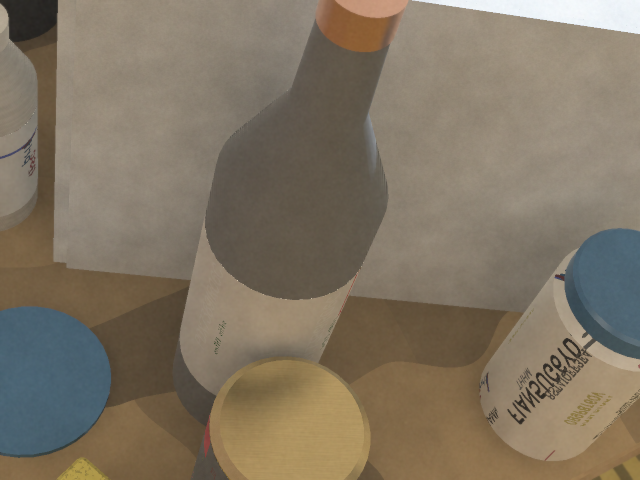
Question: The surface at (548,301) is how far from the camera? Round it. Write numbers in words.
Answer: fifty-six centimetres

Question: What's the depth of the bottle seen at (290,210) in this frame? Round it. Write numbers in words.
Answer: forty-four centimetres

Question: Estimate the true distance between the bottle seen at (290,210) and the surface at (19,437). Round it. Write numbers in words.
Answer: twenty-three centimetres

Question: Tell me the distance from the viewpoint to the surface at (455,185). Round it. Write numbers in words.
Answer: fifty-eight centimetres

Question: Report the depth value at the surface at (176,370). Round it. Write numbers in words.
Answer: sixty centimetres

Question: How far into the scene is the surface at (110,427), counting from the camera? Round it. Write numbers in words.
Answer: fifty-nine centimetres

